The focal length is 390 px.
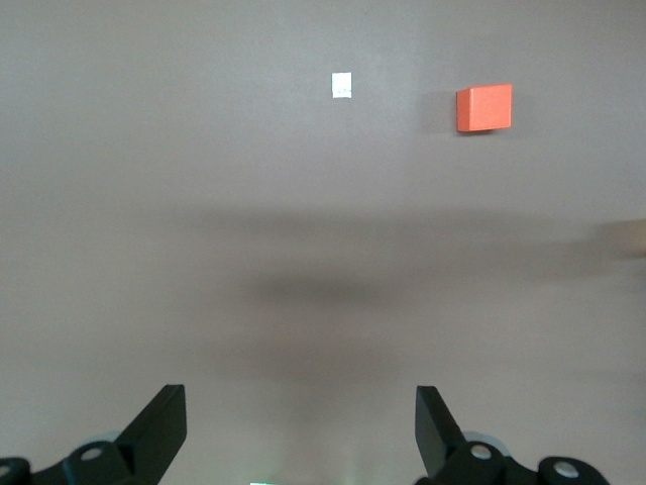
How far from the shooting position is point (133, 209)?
53.4 centimetres

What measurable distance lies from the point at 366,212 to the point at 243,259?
0.184 meters

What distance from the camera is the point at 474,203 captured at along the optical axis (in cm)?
53.2

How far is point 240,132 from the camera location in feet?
1.660

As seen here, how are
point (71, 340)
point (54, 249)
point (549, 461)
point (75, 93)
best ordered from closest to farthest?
point (549, 461) → point (75, 93) → point (54, 249) → point (71, 340)

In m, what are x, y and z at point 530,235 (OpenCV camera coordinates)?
(0.286, -0.015, 0.544)

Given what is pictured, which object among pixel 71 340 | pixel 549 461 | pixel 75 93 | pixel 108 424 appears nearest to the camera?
pixel 549 461

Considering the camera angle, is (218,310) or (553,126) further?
(218,310)

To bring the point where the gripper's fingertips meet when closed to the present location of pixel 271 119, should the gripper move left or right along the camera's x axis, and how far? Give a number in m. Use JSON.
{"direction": "left", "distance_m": 0.060}

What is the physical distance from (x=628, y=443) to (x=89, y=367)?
874 mm

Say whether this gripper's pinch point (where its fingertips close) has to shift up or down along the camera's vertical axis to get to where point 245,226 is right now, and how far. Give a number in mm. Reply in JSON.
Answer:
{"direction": "up", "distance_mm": 90}

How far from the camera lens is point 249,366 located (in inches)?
23.68

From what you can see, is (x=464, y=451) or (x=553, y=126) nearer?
(x=464, y=451)

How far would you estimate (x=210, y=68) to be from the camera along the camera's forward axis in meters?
0.485

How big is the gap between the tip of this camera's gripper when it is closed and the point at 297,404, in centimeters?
49.5

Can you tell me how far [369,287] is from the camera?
56.5cm

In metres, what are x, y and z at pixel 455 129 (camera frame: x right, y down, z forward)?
(0.168, -0.151, 0.505)

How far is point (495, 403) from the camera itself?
61.8 centimetres

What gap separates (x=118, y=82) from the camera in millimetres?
489

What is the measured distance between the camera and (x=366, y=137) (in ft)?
1.667

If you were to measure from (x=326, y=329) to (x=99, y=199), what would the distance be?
0.367 metres

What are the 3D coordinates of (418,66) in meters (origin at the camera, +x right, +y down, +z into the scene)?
(0.115, -0.224, 0.484)

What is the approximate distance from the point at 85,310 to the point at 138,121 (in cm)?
29.1

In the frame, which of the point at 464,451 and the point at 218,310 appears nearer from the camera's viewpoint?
the point at 464,451

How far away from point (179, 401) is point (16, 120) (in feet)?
1.785

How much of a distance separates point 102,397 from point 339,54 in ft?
2.041

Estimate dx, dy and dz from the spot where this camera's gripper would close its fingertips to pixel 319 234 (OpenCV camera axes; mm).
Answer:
(1, -79, 379)
